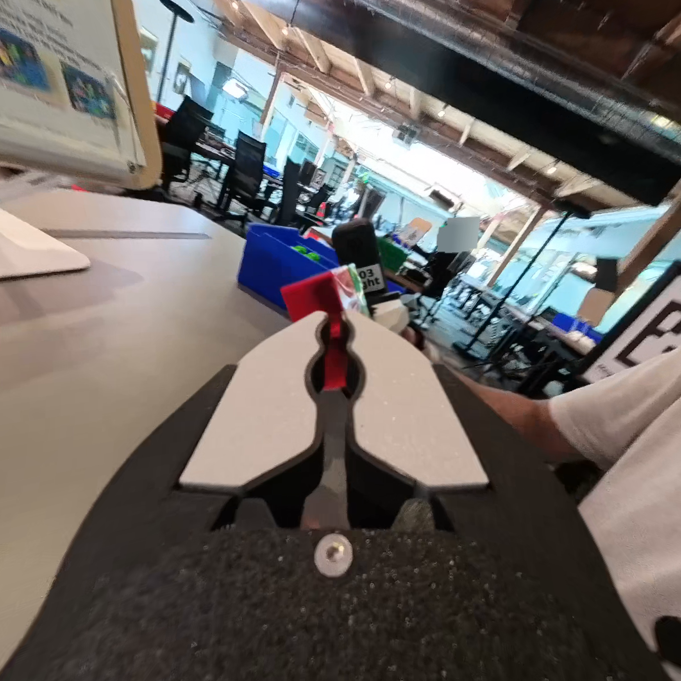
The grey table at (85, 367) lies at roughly 252 mm from the camera.
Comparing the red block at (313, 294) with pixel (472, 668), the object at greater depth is the red block at (313, 294).
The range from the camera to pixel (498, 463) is 68 mm.
